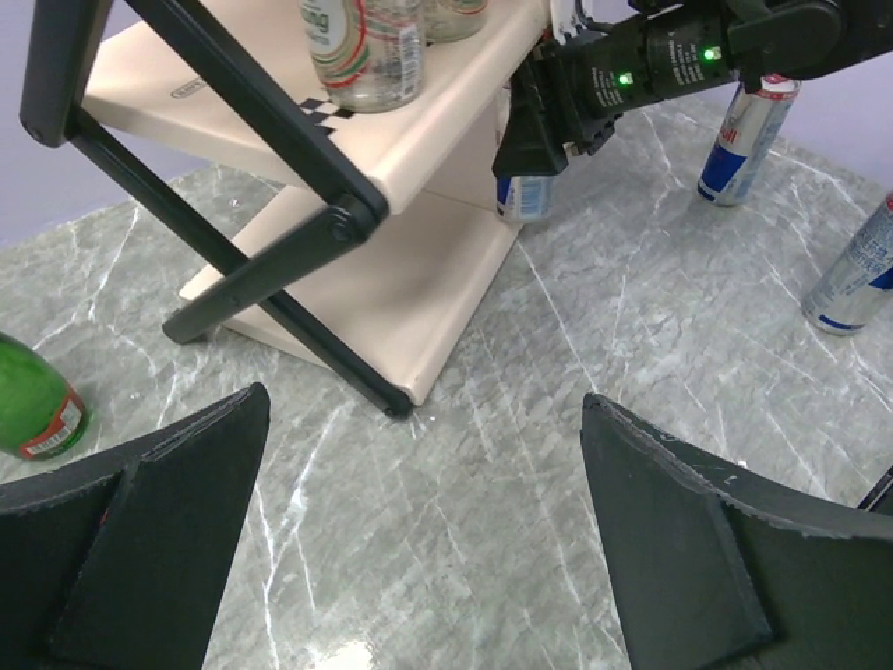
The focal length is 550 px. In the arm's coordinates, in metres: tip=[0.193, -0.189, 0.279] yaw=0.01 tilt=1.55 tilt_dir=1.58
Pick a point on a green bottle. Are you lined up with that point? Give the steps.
Green bottle: pixel (42, 411)
Where the gripper would land if lowered straight down: (433, 618)
Offset right in the image ≈ -0.292 m
Offset up in the image ≈ 0.123 m
Image right, in the arm's axes = (cos(yaw), sin(yaw)) = (cos(0.01), sin(0.01)) = (1.000, 0.010)
Image up, in the arm's axes = (-sin(yaw), cos(yaw)) = (-0.010, 1.000)
Move = offset right × image right + offset up × image up = -0.292 × (1.000, 0.010) + 0.123 × (-0.010, 1.000) = (-0.293, 0.120) m
New position = tip + move = (0.193, -0.189) + (-0.293, 0.120) = (-0.100, -0.069) m
Length of the move = √((-0.293)² + 0.120²) = 0.317 m
Lined up (within 0.02 m)? 0.317 ≥ 0.02, so no
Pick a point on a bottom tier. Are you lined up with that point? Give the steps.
Bottom tier: pixel (401, 299)
Where the gripper would land if lowered straight down: (433, 618)
Offset right in the image ≈ -0.036 m
Offset up in the image ≈ 0.256 m
Image right, in the arm's axes = (cos(yaw), sin(yaw)) = (cos(0.01), sin(0.01)) = (1.000, 0.010)
Image up, in the arm's axes = (-sin(yaw), cos(yaw)) = (-0.010, 1.000)
Move = offset right × image right + offset up × image up = -0.036 × (1.000, 0.010) + 0.256 × (-0.010, 1.000) = (-0.039, 0.256) m
New position = tip + move = (0.193, -0.189) + (-0.039, 0.256) = (0.154, 0.067) m
Length of the move = √((-0.039)² + 0.256²) = 0.259 m
Lined up (within 0.02 m)? 0.259 ≥ 0.02, so no
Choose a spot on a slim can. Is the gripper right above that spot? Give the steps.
Slim can: pixel (522, 196)
Where the gripper would land if lowered straight down: (433, 618)
Offset right in the image ≈ 0.073 m
Offset up in the image ≈ 0.340 m
Image right, in the arm's axes = (cos(yaw), sin(yaw)) = (cos(0.01), sin(0.01)) = (1.000, 0.010)
Image up, in the arm's axes = (-sin(yaw), cos(yaw)) = (-0.010, 1.000)
Move = offset right × image right + offset up × image up = 0.073 × (1.000, 0.010) + 0.340 × (-0.010, 1.000) = (0.070, 0.341) m
New position = tip + move = (0.193, -0.189) + (0.070, 0.341) = (0.263, 0.152) m
Length of the move = √(0.070² + 0.341²) = 0.348 m
Lined up (within 0.02 m)? 0.348 ≥ 0.02, so no
